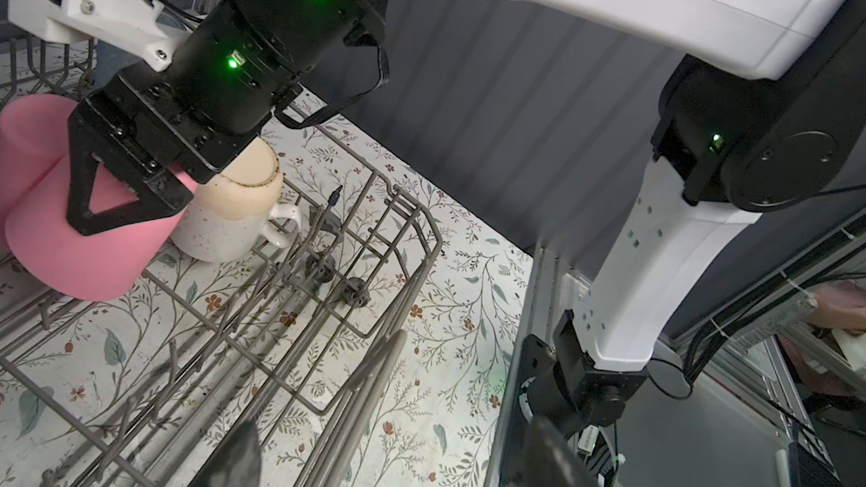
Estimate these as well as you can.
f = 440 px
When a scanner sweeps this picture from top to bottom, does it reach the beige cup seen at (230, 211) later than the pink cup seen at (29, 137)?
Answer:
yes
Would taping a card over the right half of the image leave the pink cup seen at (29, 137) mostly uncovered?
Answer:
yes
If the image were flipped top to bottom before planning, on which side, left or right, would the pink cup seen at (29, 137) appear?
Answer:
left
